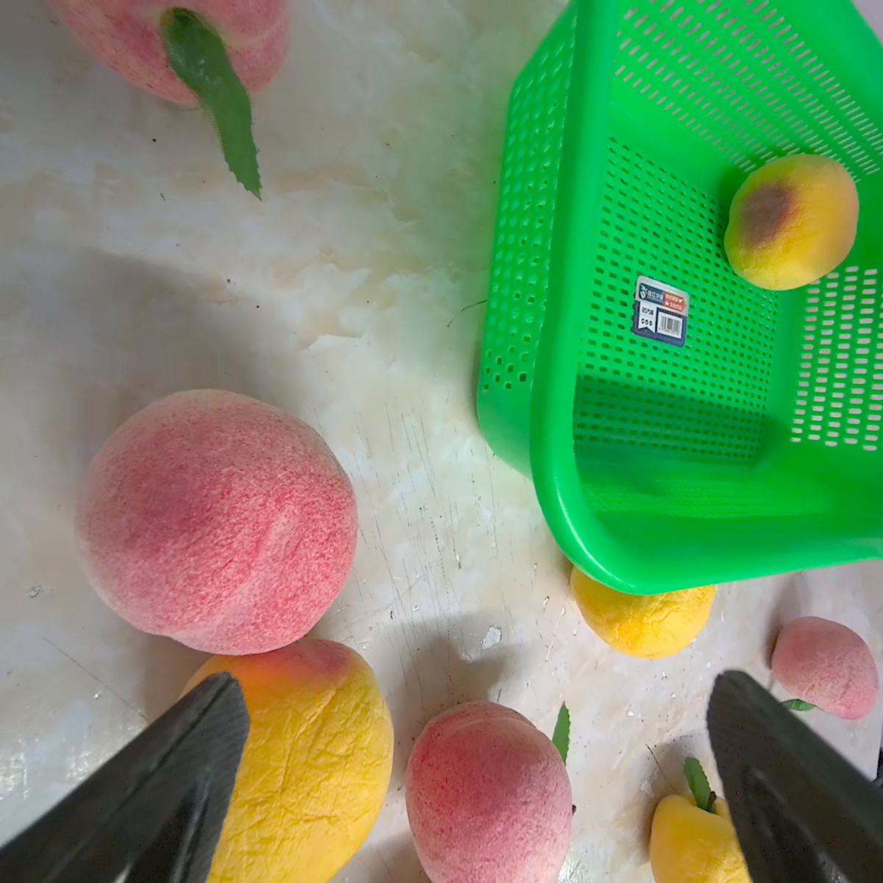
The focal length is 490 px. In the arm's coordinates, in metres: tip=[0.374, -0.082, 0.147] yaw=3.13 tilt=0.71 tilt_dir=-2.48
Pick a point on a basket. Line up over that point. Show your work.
Basket: pixel (553, 488)
Where the gripper would land: (343, 590)
Error right in the image ≈ 0.056 m
Error up in the image ≈ 0.029 m
Image right, in the arm's axes = (cos(yaw), sin(yaw)) = (cos(3.13), sin(3.13)) = (-1.000, 0.012)
Image up, in the arm's axes = (-sin(yaw), cos(yaw)) = (-0.012, -1.000)
Move = error right × image right + error up × image up = 0.056 × (-1.000, 0.012) + 0.029 × (-0.012, -1.000) = (-0.056, -0.028) m
Target = tip + move = (0.374, -0.082) + (-0.056, -0.028) = (0.318, -0.110) m
Distance to move = √((-0.056)² + (-0.028)²) = 0.063 m
Lined up before the move (within 0.02 m)? 0.063 ≥ 0.02, so no
